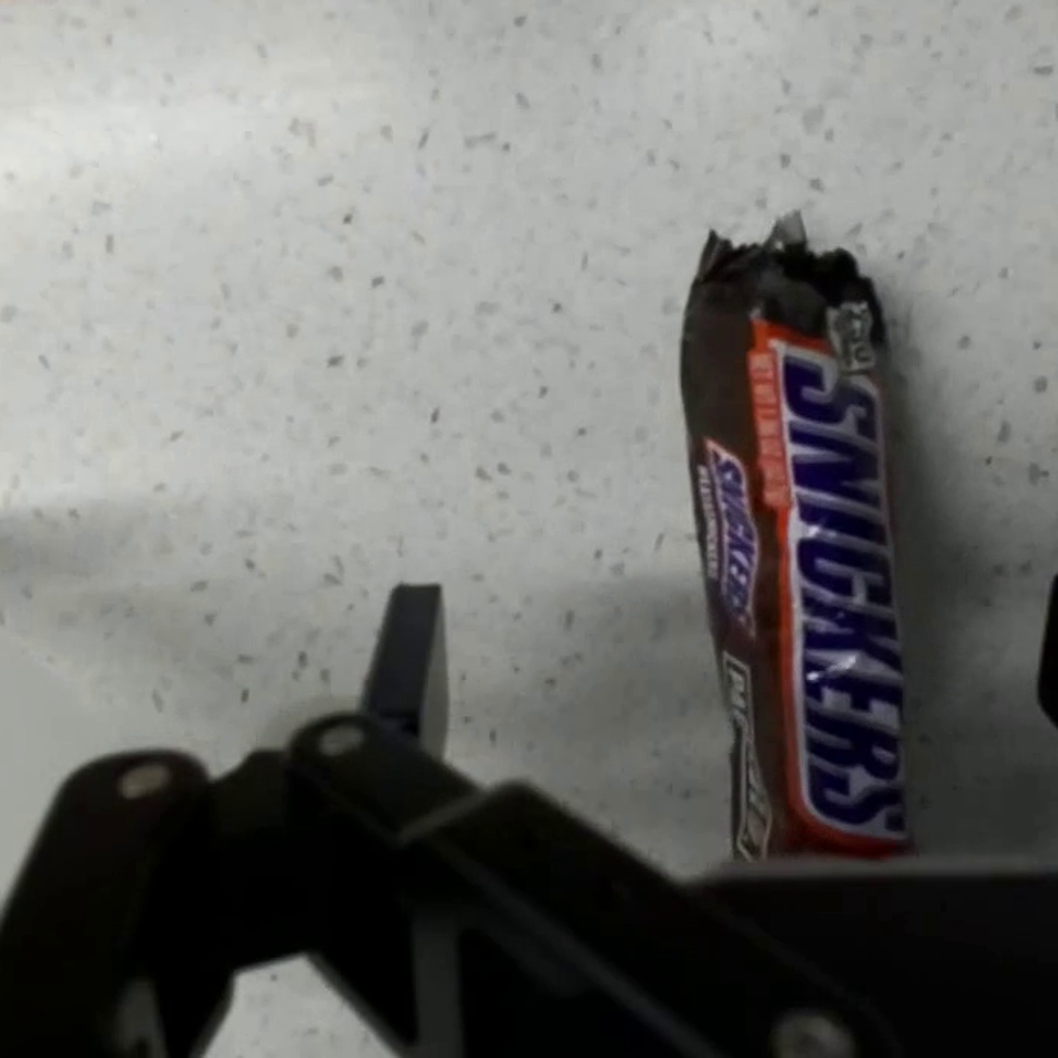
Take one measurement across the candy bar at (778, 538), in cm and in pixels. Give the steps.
True span: about 3.2 cm
Edge pixels: (697, 543), (889, 533)
Span in the image = sqrt((889 - 697)^2 + (543 - 533)^2) = 192 px
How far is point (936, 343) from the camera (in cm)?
18.8
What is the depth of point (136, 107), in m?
0.199
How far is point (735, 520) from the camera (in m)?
0.178
